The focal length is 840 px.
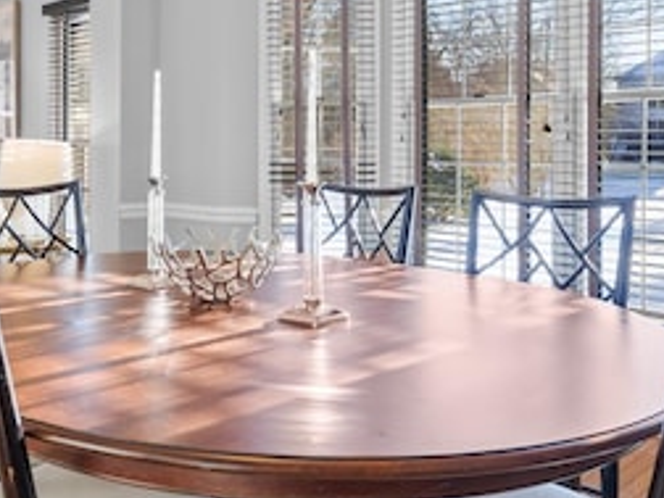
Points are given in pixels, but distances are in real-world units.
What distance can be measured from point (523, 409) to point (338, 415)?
0.27m

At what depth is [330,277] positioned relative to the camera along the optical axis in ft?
7.71

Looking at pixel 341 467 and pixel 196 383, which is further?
pixel 196 383

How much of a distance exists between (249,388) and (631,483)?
202 centimetres

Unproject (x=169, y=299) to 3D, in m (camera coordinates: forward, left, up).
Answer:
(2.03, 0.40, -0.12)

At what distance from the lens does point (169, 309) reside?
1912mm

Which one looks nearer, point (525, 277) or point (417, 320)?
point (417, 320)

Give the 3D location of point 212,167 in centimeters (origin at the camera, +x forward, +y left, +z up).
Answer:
(426, 62, 43)

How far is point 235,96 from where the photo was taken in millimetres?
4156

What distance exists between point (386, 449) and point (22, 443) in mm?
479

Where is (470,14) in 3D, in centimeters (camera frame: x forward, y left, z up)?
(378, -62, 107)

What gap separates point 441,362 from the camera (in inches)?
60.1

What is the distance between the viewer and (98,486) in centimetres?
148

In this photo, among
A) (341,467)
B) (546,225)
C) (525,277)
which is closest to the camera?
(341,467)

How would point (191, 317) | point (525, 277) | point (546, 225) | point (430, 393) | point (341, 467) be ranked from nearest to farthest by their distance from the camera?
point (341, 467)
point (430, 393)
point (191, 317)
point (525, 277)
point (546, 225)

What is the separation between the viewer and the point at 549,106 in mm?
3547

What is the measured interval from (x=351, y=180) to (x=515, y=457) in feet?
10.2

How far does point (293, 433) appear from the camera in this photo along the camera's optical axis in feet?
3.85

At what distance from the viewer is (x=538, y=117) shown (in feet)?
11.8

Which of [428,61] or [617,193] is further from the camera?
[428,61]

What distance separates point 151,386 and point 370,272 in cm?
116

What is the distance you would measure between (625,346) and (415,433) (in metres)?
0.65

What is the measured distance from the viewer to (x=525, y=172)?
365 cm
